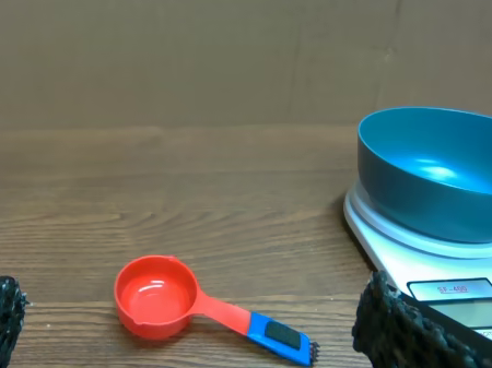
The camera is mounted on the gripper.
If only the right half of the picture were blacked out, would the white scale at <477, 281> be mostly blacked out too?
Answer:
yes
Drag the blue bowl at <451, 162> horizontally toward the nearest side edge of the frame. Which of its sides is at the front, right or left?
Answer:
right
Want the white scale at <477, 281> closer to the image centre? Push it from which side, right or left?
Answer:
right
